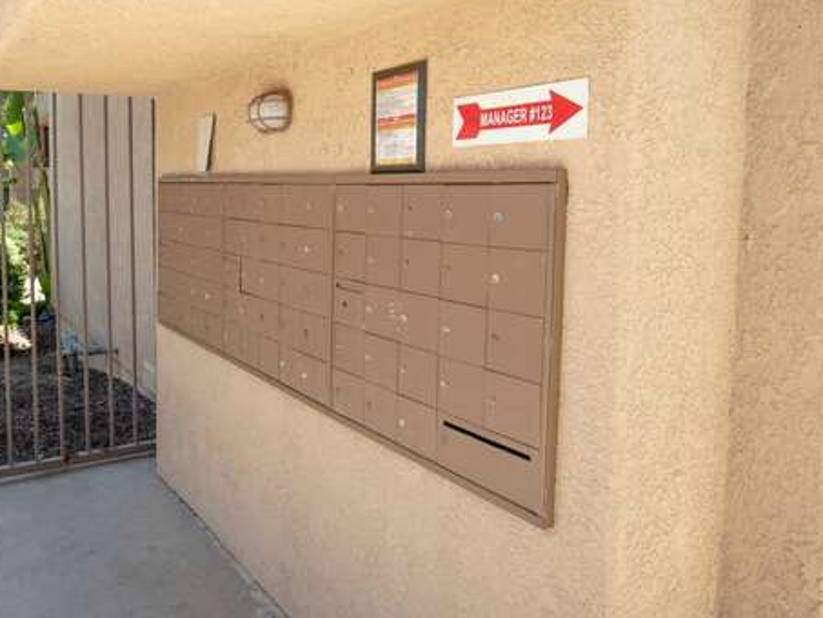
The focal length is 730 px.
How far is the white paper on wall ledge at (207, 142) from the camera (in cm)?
401.2
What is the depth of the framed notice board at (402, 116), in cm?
248.6
